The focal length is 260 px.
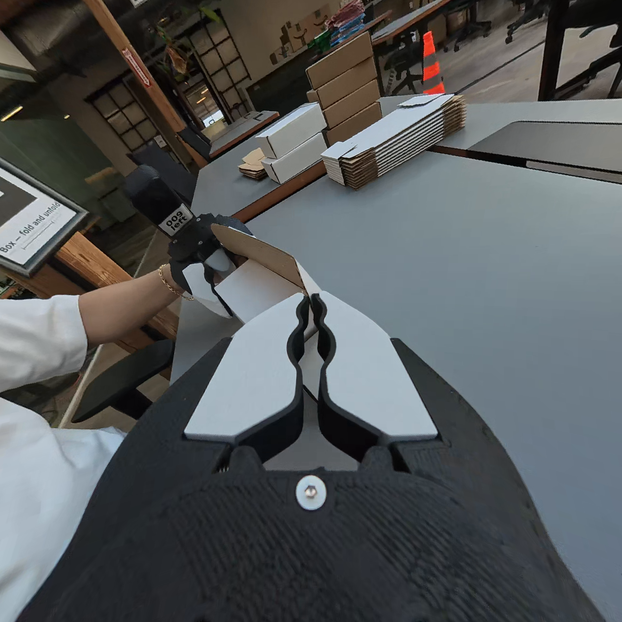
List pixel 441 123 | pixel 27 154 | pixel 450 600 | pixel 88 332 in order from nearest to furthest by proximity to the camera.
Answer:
pixel 450 600, pixel 88 332, pixel 441 123, pixel 27 154

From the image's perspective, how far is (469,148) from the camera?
0.456 m

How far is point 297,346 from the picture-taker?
0.098m

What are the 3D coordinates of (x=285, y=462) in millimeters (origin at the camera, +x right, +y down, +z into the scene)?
(-22, 133, 230)

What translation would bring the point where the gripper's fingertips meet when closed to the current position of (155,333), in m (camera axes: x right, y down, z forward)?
(-0.492, 0.078, 0.682)

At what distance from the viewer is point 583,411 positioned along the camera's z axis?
17.1 cm

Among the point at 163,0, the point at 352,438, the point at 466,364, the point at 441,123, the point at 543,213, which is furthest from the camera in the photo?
the point at 163,0

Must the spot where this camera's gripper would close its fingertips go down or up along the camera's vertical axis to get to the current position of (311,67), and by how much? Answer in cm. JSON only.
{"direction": "up", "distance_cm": 56.6}

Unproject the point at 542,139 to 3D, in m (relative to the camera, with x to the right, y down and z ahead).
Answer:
(0.342, -0.254, 0.386)

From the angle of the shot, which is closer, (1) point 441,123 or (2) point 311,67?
(1) point 441,123

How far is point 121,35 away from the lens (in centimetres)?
362.0

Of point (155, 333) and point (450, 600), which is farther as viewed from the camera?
point (155, 333)

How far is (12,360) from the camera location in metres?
0.348

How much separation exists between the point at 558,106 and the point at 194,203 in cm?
102.7

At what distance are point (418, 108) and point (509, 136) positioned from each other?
20.2 centimetres

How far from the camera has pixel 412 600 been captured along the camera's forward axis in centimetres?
3.8

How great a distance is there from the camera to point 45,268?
2.217 ft

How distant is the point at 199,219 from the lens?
33.8 cm

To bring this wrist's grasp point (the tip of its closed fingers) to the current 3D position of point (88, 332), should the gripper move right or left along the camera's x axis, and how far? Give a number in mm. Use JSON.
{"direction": "left", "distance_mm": 362}

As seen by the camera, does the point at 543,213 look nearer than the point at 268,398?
No

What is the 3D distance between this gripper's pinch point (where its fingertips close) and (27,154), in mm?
4554

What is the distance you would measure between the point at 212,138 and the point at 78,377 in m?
3.666

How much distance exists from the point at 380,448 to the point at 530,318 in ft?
0.783

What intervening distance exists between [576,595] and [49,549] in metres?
0.434

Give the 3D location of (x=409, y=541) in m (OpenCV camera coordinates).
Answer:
(0.017, 0.039, 0.044)

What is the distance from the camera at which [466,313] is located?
0.253 meters

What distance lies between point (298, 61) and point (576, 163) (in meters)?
6.324
